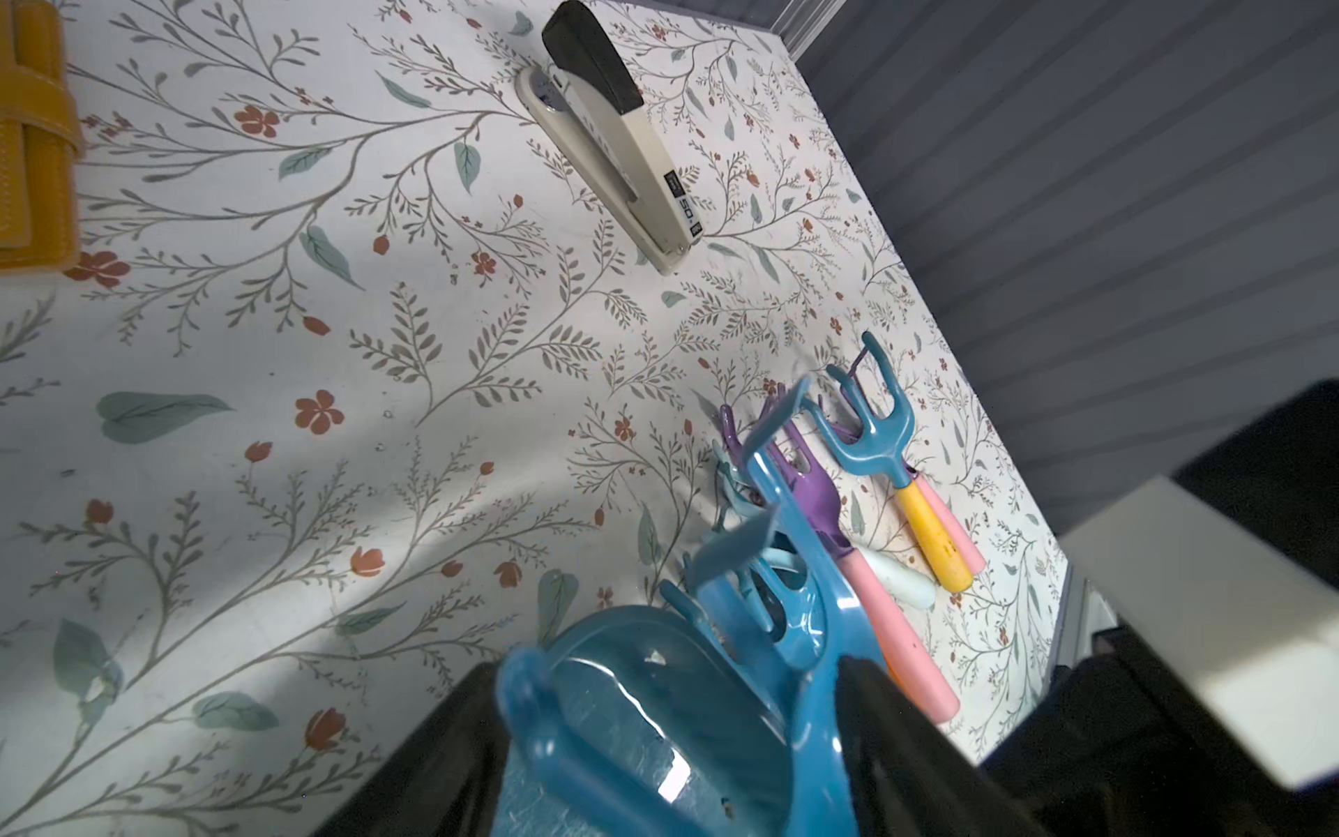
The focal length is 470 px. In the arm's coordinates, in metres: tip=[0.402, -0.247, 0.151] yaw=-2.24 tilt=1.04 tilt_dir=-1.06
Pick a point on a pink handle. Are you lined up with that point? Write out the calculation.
Pink handle: pixel (918, 675)
Going straight down, the gripper lands at: (496, 673)
Gap right in the picture ≈ 0.252 m
Gap up in the picture ≈ -0.005 m
Picture right, in the arm's axes = (cos(yaw), sin(yaw)) = (cos(-2.24), sin(-2.24)) = (-0.620, -0.784)
Picture up, in the arm's axes = (-sin(yaw), cos(yaw)) = (0.784, -0.620)
Move = gap right × picture right + gap up × picture up = 0.252 × (-0.620, -0.784) + (-0.005) × (0.784, -0.620) = (-0.160, -0.194) m
Goal = tip + move = (0.402, -0.247) + (-0.160, -0.194) = (0.242, -0.441) m
Length of the move = √((-0.160)² + (-0.194)²) = 0.251 m
Lined up (within 0.02 m)? 0.251 ≥ 0.02, so no
